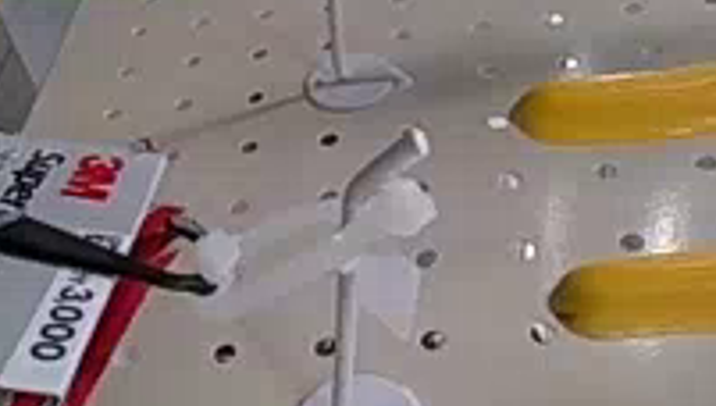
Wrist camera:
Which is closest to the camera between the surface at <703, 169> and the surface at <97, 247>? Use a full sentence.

When the surface at <703, 169> and the surface at <97, 247> are compared by distance to the camera, the closer is the surface at <97, 247>.

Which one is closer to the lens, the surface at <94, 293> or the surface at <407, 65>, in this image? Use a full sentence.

Measured from the camera, the closer of the surface at <94, 293> and the surface at <407, 65> is the surface at <94, 293>.

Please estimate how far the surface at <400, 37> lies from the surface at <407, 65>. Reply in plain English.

Straight-line distance, the surface at <400, 37> to the surface at <407, 65>: 0.9 in.

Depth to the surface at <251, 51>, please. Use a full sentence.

In camera coordinates, the surface at <251, 51> has a depth of 12.5 in.

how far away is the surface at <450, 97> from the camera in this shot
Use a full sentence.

Relative to the camera, the surface at <450, 97> sits at a depth of 11.0 in.

